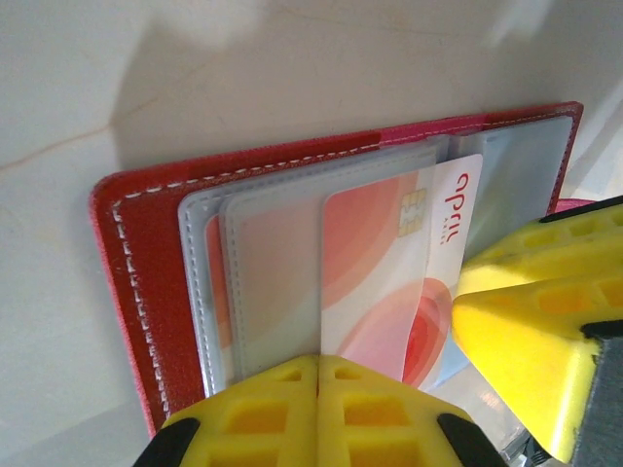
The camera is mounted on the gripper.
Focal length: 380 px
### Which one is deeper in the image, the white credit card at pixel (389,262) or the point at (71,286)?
The white credit card at pixel (389,262) is the more distant one.

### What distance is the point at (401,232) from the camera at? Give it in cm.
I'd say 9.3 centimeters.

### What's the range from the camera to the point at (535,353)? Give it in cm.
The camera is 8.6 centimeters from the point at (535,353).

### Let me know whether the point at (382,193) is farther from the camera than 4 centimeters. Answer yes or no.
yes

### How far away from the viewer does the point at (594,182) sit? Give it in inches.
Its depth is about 7.4 inches.

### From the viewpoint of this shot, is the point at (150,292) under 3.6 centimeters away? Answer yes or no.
no

